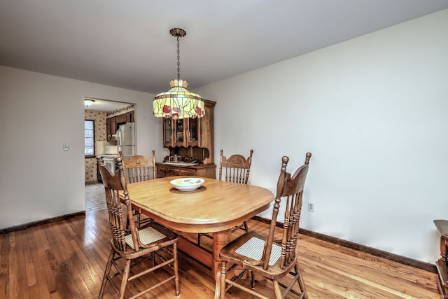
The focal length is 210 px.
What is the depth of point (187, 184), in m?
1.951
